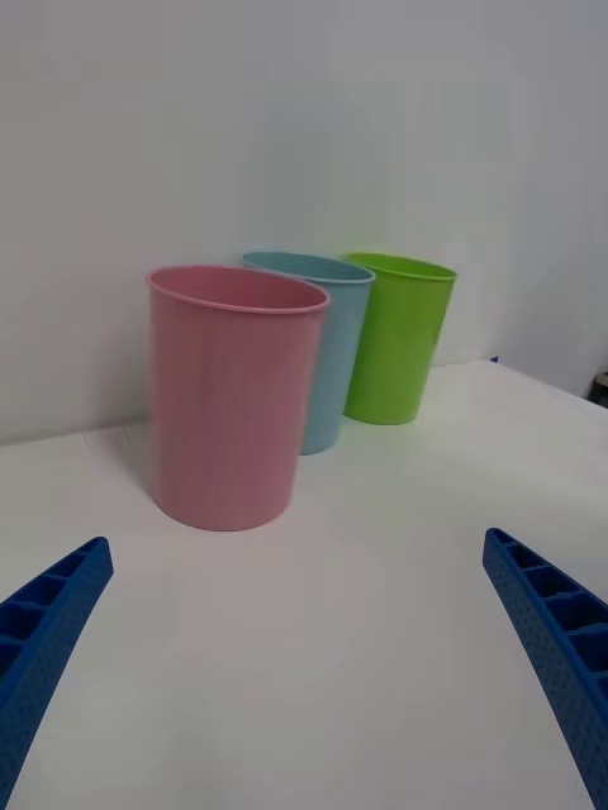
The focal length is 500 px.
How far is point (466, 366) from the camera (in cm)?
103.3
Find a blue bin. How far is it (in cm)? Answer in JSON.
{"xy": [332, 348], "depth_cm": 57.3}
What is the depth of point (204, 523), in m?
0.47
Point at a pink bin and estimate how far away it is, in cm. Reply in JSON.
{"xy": [234, 399], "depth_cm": 41.7}
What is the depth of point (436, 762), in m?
0.30
